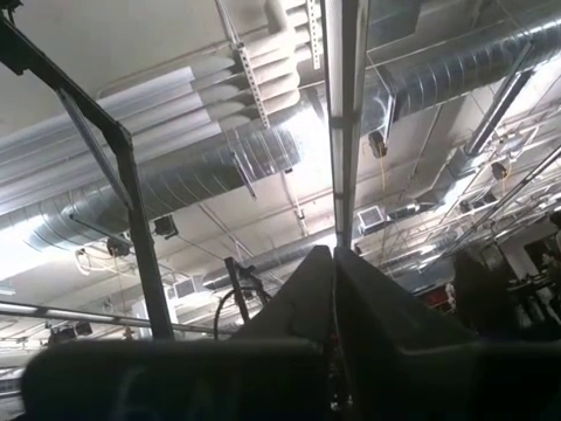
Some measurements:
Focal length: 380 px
Prompt: The spot at [449, 146] or the spot at [444, 275]: which one is farther away from the camera?
[1] the spot at [444, 275]
[2] the spot at [449, 146]
Response: [1] the spot at [444, 275]

Prompt: depth of the spot at [253, 114]
[1] 2.62 m
[2] 1.57 m
Response: [1] 2.62 m

Prompt: For this image, is the camera closer to the spot at [70, 102] or not, when compared with the spot at [192, 244]?
[1] No
[2] Yes
Response: [2] Yes

Prompt: If you measured straight from the spot at [192, 244] to the spot at [444, 275] with a ruler, what would you get?
[1] 7.04 m
[2] 3.37 m
[3] 1.61 m
Response: [2] 3.37 m

Prompt: Kindly provide the distance between the spot at [70, 102] and the spot at [255, 23].
[1] 0.91 m
[2] 1.61 m
Response: [2] 1.61 m

